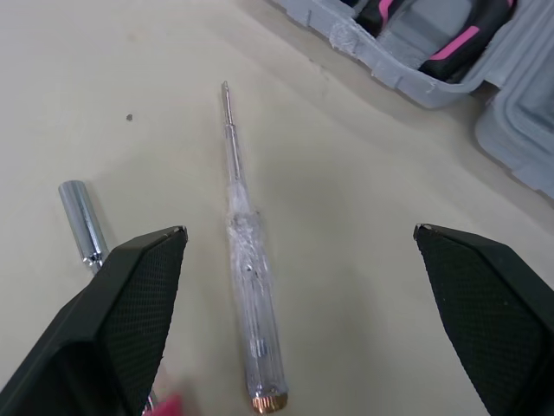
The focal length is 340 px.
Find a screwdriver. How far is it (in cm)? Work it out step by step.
Pixel: (247, 260)
Edge pixels: (230, 250), (265, 244)
Size in the image = √((265 - 230)² + (250 - 244)²) = 36 px
Real size ≈ 1.4 cm
Distance from the camera = focal length × real size / size in the image = 340 × 1.4 / 36 = 13.2 cm
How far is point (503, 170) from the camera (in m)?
0.148
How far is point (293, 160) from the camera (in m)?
0.149
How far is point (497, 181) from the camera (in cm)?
14.7
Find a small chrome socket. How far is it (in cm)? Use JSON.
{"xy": [79, 216], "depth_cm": 13.5}
